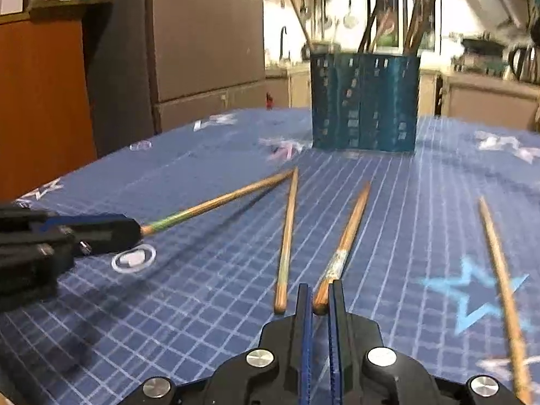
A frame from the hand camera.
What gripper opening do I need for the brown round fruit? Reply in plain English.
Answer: This photo doesn't show any brown round fruit.
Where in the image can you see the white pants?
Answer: The camera can't see the white pants from here.
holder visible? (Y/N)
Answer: Y
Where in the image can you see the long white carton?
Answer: I don't see the long white carton anywhere in the frame.
